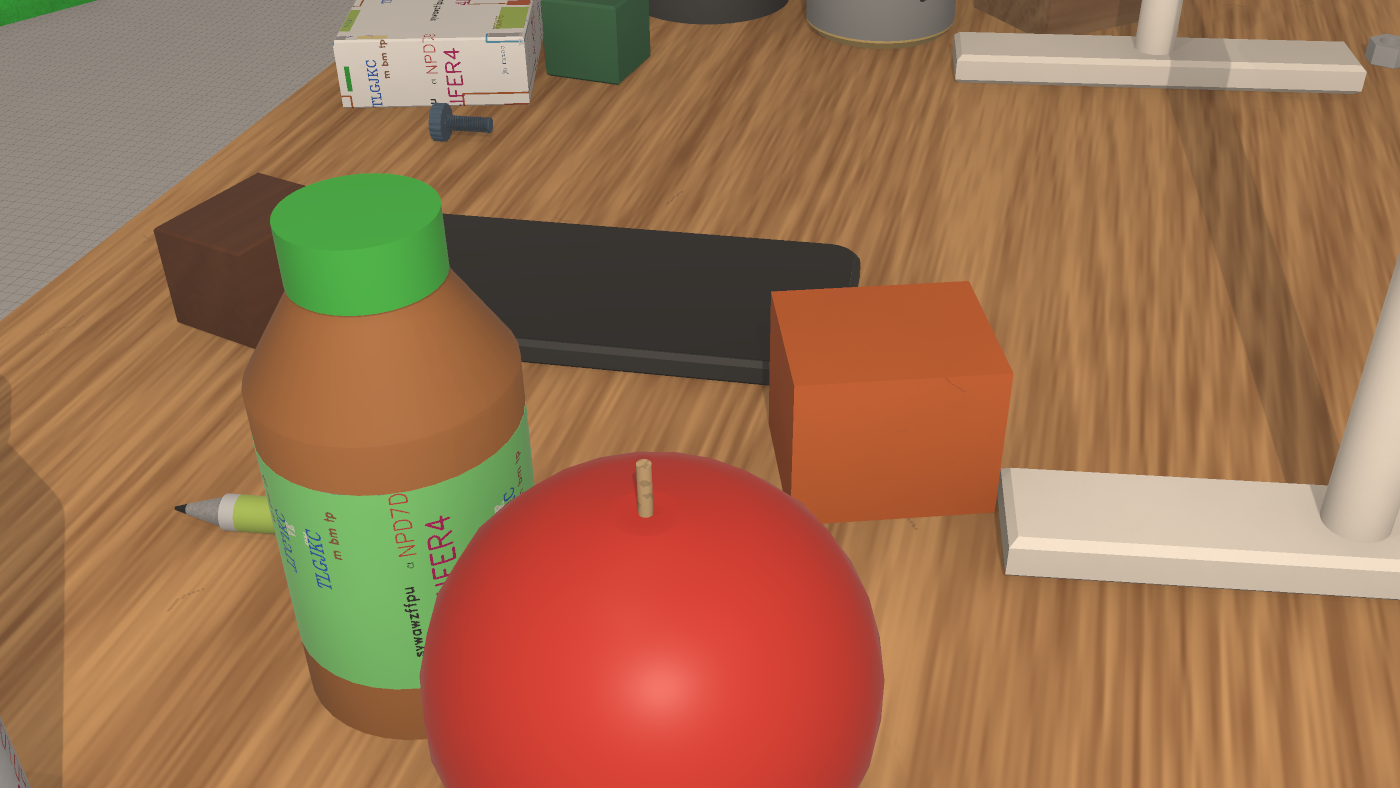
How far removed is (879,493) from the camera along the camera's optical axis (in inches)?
13.43

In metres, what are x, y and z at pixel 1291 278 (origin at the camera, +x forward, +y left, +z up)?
(0.441, -0.186, 0.036)

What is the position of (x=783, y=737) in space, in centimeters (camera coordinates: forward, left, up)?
(21.7, -1.3, -5.3)

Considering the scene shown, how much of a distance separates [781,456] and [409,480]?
0.125 metres

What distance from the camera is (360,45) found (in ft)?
1.794

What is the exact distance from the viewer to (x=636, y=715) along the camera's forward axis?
0.694 feet

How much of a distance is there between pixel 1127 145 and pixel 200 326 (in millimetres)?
335

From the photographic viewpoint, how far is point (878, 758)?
0.932 feet

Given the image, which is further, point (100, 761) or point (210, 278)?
point (210, 278)

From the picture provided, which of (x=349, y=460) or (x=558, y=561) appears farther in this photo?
(x=349, y=460)

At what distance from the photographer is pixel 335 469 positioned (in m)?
0.250

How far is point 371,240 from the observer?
240 mm

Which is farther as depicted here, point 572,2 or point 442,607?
point 572,2

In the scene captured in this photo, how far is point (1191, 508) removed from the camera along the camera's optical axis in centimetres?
32.9

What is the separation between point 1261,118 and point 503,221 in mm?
298

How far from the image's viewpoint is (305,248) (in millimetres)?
238

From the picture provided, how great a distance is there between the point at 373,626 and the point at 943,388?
0.139 m

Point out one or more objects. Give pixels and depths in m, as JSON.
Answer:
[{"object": "block", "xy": [887, 401], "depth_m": 0.326}, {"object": "nut", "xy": [1384, 51], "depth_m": 0.580}]
